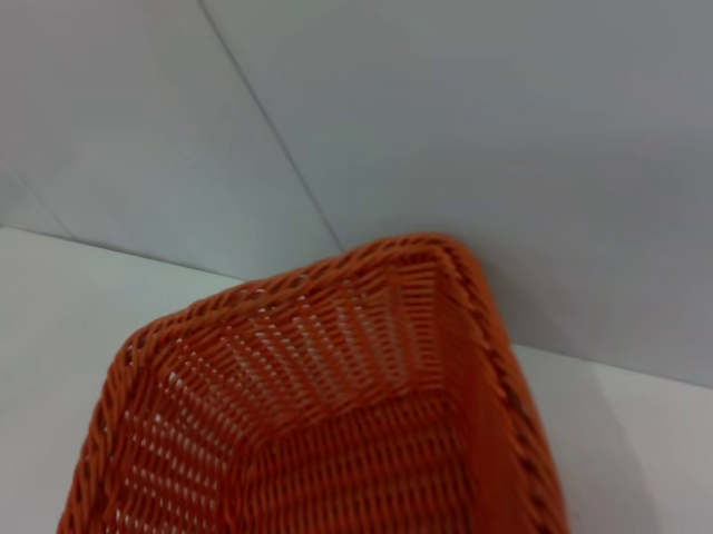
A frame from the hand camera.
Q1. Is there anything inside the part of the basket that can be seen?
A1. No, it looks empty.

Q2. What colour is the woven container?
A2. It is a reddish-orange colour.

Q3. Can you measure point column 432, row 206 to the basket at column 335, row 379? (Unit: cm) Reply in plain English.
A3. Close to 13.6 cm.

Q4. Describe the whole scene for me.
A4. A woven basket with a braided rim sits on a pale surface, with its lower part cut off by the bottom of the photo. Behind it is a plain, light grey wall or set of panels with thin seams. The picture is slightly blurry and nothing else stands out.

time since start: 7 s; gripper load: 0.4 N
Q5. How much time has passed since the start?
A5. 7 seconds have passed since the start.

